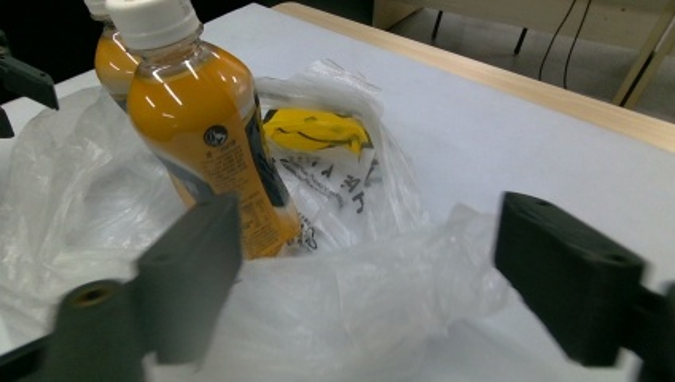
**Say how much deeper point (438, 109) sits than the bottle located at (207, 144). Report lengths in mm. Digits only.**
174

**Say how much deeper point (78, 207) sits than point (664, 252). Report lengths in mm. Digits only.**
61

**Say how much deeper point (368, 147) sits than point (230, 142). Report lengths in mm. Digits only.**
115

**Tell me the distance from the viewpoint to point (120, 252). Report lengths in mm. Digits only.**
242

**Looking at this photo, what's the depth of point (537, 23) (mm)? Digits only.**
1290

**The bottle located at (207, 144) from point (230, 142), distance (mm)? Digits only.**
10

